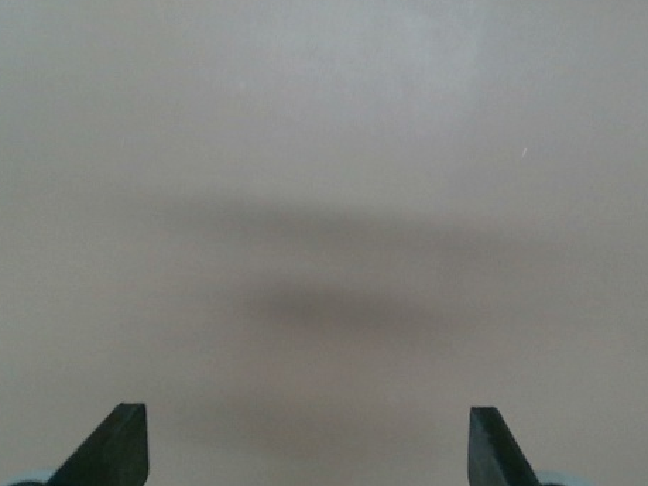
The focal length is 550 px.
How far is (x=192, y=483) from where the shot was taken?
622 millimetres

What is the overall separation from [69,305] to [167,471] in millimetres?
210

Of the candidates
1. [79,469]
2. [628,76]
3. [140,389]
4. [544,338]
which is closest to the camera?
[79,469]

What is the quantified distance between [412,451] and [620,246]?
0.301 m

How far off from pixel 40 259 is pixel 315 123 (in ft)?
1.051

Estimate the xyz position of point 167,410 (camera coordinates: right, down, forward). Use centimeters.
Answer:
(-16.8, 18.0, 60.6)

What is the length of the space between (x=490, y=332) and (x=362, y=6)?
34.5cm

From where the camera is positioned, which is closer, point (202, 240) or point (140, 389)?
point (202, 240)

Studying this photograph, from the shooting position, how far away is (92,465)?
12.4cm

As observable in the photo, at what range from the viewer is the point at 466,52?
0.498 meters

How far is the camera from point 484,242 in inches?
21.13

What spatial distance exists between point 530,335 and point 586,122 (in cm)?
21.8

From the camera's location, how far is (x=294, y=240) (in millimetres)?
552

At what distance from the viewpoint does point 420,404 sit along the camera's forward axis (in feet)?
1.905

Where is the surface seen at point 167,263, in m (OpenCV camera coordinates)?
(-0.160, 0.020, 0.569)

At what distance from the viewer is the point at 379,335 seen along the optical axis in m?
0.567

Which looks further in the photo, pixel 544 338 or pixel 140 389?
pixel 140 389

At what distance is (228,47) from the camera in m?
0.515

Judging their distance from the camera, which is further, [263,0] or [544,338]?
[544,338]

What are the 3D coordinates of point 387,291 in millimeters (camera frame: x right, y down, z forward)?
(65, 49, 556)

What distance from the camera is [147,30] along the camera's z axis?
0.517 metres

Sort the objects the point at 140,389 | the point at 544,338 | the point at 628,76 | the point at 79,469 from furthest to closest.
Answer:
the point at 140,389 > the point at 544,338 > the point at 628,76 > the point at 79,469

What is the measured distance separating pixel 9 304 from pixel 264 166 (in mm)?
314
